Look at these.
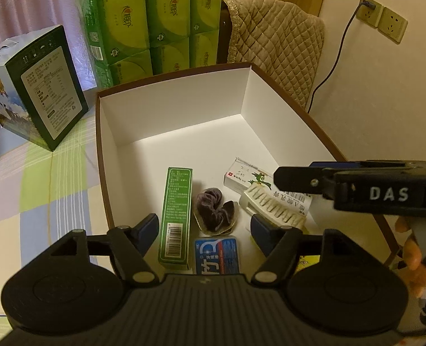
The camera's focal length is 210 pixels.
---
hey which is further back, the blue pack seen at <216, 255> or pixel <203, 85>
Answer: Pixel <203, 85>
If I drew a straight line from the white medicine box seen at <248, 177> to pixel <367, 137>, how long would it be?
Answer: 582mm
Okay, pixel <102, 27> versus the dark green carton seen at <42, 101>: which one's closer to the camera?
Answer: Pixel <102, 27>
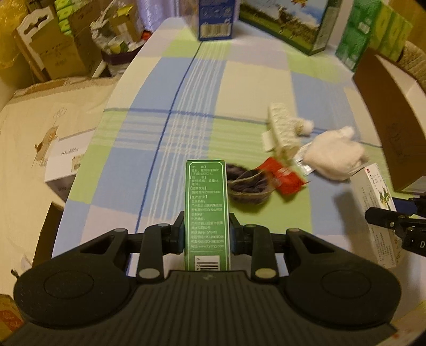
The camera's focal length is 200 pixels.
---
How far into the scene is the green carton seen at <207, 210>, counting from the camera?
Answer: 130mm
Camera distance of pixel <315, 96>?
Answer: 352mm
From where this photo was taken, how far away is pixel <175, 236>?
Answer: 106mm
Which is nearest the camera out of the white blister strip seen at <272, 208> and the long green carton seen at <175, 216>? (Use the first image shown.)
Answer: The long green carton
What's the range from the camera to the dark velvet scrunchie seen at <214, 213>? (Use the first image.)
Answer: 243mm
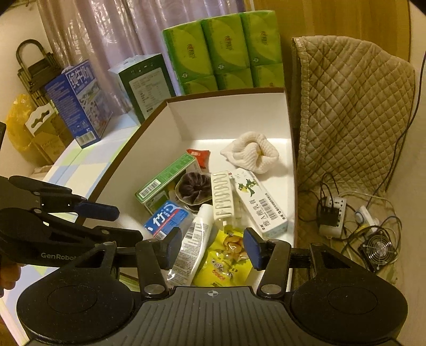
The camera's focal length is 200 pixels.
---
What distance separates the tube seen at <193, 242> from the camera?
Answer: 269mm
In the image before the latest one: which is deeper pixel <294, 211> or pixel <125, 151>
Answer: Pixel <125, 151>
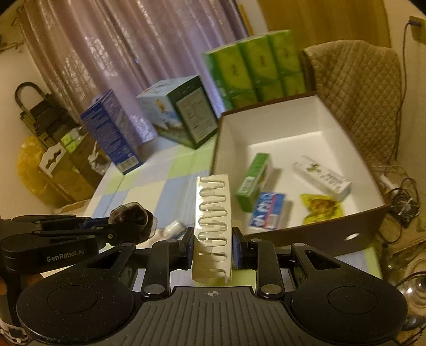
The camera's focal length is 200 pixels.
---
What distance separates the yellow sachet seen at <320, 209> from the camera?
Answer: 310mm
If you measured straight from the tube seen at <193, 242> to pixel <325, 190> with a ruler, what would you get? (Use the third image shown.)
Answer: 563mm
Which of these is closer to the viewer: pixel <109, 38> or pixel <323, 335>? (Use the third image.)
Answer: Pixel <323, 335>
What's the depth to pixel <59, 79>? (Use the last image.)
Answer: 1318mm
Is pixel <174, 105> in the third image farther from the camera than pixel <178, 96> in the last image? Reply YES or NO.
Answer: NO
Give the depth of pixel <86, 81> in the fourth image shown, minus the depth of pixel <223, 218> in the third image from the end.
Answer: 1230mm
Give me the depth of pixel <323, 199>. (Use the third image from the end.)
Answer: 249mm
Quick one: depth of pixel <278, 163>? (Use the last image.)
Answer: 454mm
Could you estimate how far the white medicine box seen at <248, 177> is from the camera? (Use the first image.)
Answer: 289mm
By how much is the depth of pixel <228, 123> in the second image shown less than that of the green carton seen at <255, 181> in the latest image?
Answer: 57mm
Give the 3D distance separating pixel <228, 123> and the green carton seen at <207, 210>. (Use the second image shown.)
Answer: 206mm
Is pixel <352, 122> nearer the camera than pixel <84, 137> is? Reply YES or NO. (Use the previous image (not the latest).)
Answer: YES
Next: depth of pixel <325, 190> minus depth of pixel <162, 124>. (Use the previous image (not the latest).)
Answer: 242mm
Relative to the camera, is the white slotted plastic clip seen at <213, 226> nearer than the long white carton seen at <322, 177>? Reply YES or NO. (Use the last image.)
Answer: YES
